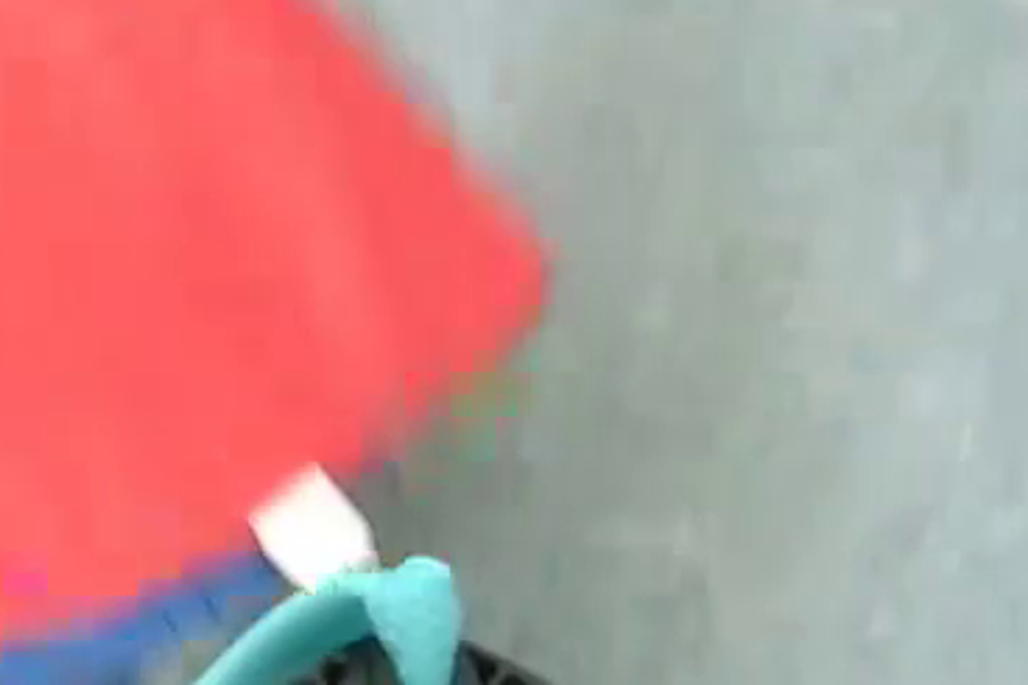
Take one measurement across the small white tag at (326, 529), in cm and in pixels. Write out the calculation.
Actual span ≈ 1.7 cm
Edge pixels: (279, 568), (355, 507)
Span in pixels = √((355 - 279)² + (568 - 507)²) = 97 px
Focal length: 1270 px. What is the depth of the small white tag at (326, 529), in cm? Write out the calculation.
Distance from the camera = focal length · actual span / span in pixels = 1270 · 1.7 / 97 = 22.3 cm
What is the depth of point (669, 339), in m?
0.239
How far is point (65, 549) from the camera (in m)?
0.211
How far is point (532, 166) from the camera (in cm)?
23.0
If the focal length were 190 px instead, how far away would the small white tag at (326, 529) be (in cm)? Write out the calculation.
Distance from the camera = focal length · actual span / span in pixels = 190 · 1.7 / 97 = 3.3 cm
